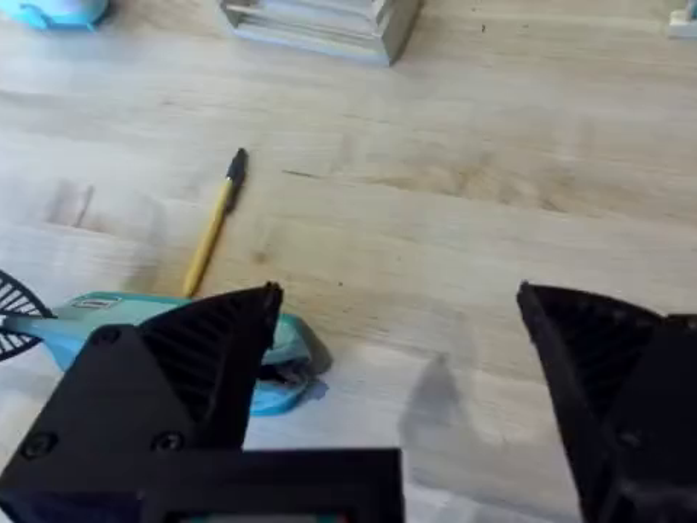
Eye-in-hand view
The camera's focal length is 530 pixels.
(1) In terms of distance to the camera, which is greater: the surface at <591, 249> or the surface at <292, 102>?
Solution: The surface at <292, 102>
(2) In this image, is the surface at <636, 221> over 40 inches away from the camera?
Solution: No
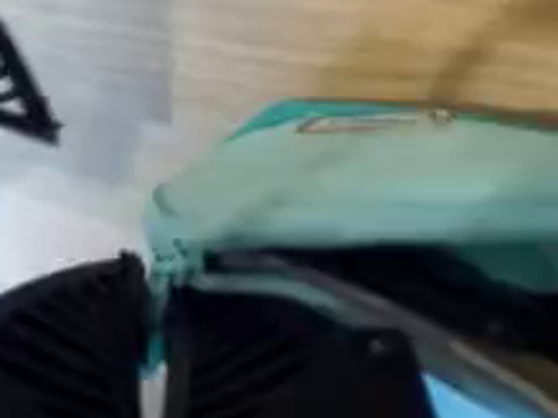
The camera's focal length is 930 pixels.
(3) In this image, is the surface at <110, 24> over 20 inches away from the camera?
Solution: No
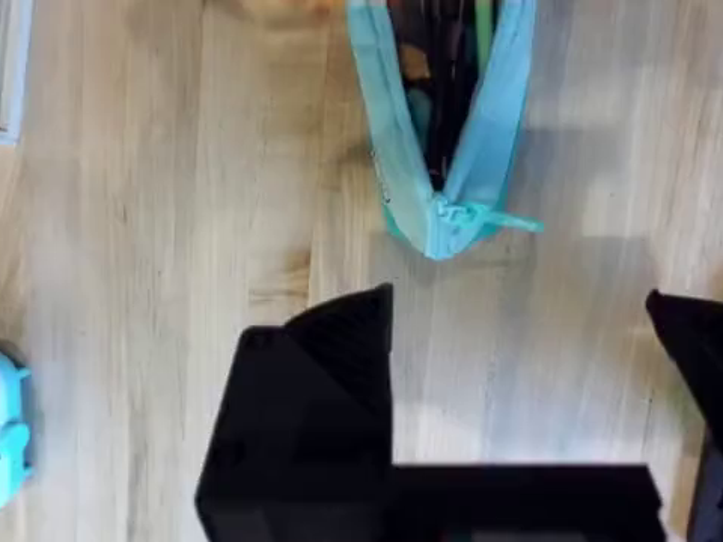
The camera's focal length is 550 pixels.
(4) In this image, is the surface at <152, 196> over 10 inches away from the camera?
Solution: Yes
